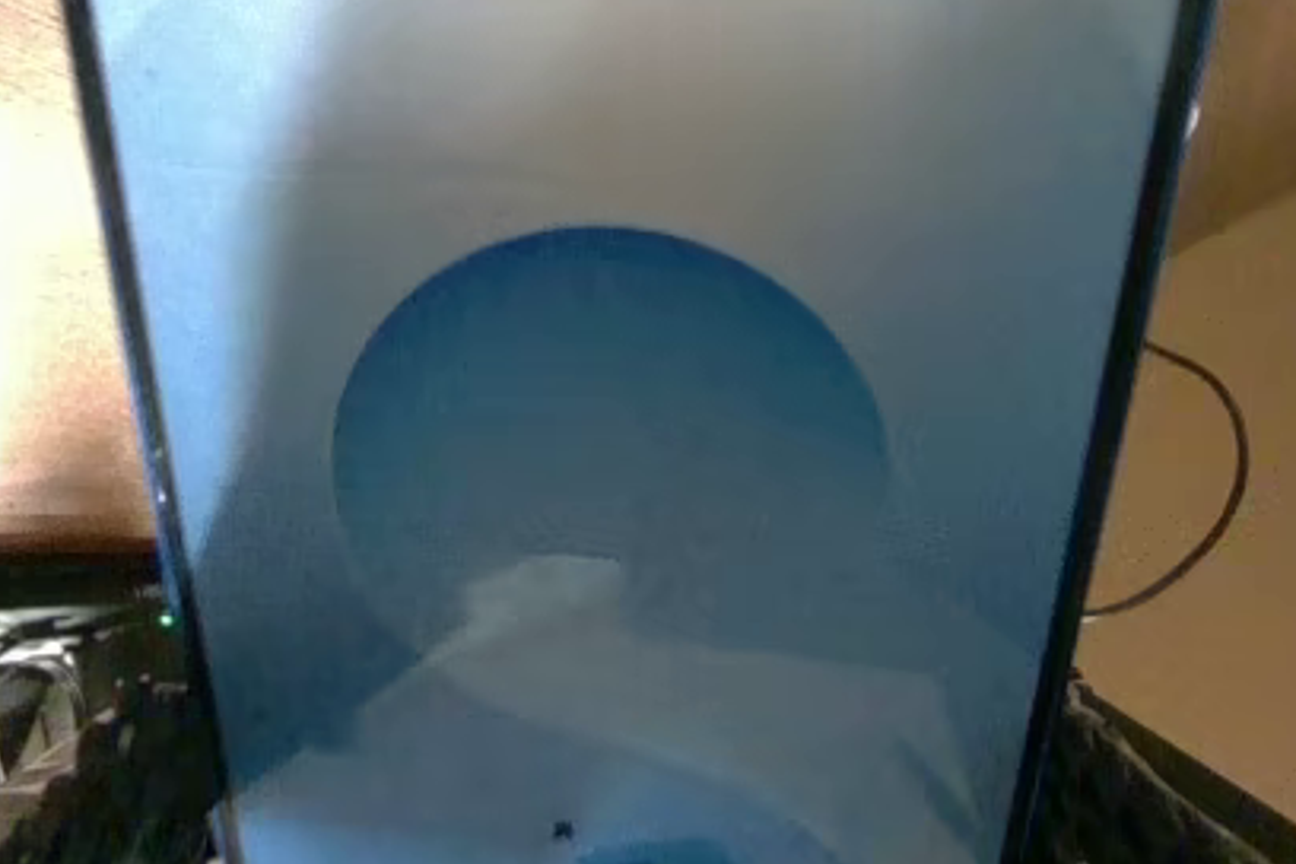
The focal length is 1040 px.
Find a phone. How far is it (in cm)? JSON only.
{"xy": [636, 119], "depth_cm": 6.8}
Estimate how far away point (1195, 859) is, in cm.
6.7
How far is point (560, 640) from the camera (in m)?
0.084
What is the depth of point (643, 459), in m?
0.078
